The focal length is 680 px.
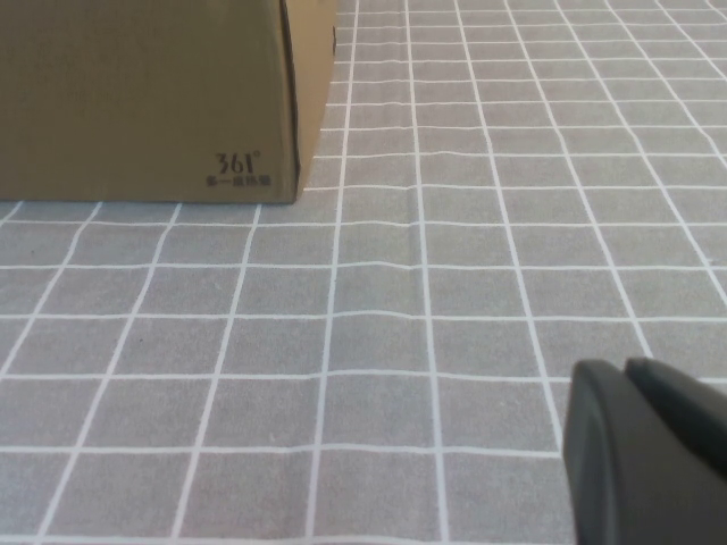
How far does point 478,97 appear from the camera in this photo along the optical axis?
518 millimetres

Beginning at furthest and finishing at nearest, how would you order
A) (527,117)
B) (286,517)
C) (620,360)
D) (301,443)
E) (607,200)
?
(527,117), (607,200), (620,360), (301,443), (286,517)

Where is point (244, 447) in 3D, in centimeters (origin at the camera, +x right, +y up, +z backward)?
(-4.3, -6.7, -27.4)

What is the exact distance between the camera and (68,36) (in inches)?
13.56

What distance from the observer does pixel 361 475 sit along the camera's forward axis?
0.862ft

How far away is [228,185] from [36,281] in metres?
0.12

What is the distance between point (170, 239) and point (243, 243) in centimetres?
4.1

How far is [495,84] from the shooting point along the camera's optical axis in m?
0.54

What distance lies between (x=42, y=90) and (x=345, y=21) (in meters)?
0.35

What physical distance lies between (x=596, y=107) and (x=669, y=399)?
444mm

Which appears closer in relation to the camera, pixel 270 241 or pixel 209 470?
pixel 209 470

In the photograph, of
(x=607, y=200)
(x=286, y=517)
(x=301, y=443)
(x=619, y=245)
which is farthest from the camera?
(x=607, y=200)

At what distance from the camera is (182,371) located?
30.5 cm

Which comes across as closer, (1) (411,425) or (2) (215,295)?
(1) (411,425)

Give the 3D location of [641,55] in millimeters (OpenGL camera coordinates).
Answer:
(239, 188, -573)

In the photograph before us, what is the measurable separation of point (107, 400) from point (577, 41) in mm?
502

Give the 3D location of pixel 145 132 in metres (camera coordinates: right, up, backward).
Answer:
(-0.114, 0.082, -0.379)

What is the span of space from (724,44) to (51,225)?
1.815 feet

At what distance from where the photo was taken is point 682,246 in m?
0.37

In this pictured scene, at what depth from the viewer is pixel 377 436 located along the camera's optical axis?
27.6 cm

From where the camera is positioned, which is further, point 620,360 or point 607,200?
point 607,200

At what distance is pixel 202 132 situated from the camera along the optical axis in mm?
376

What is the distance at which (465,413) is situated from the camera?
0.934 ft
